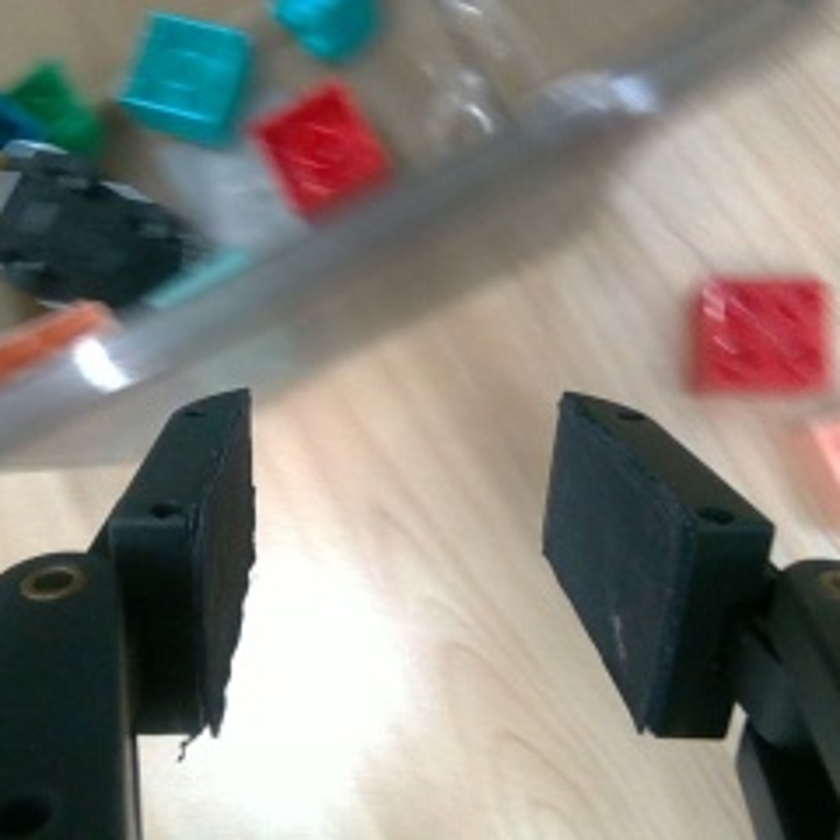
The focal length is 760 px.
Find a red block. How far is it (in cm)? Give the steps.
Position in the image: (316, 138)
Edges: (279, 175), (370, 123)
Size in the image = sqrt((370 - 279)^2 + (175 - 123)^2) = 105 px
Physical size: about 3.2 cm
Distance from the camera = focal length * physical size / size in the image = 760 * 3.2 / 105 = 23.2 cm
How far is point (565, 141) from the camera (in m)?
0.12
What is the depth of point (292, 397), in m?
0.25
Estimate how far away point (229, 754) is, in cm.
24.0
